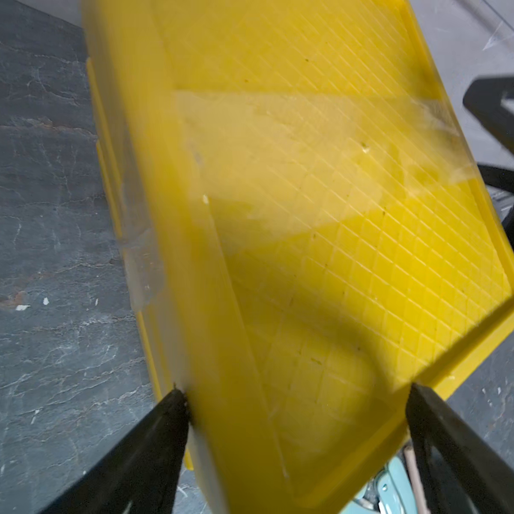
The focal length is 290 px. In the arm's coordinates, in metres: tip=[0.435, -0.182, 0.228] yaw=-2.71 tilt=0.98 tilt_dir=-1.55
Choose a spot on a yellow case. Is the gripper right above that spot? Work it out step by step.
Yellow case: pixel (324, 279)
Going straight down, the gripper lands at: (300, 408)
Error right in the image ≈ 0.002 m
Error up in the image ≈ 0.039 m
Image right, in the arm's axes = (cos(yaw), sin(yaw)) = (cos(-2.71), sin(-2.71)) = (-0.908, -0.418)
Image up, in the arm's axes = (-sin(yaw), cos(yaw)) = (0.418, -0.908)
Move = error right * image right + error up * image up = 0.002 * (-0.908, -0.418) + 0.039 * (0.418, -0.908) = (0.014, -0.036) m
Target = tip + move = (0.435, -0.182) + (0.014, -0.036) = (0.449, -0.218) m
Distance to move = sqrt(0.014^2 + (-0.036)^2) = 0.039 m
Lined up (within 0.02 m)? 0.039 >= 0.02, so no
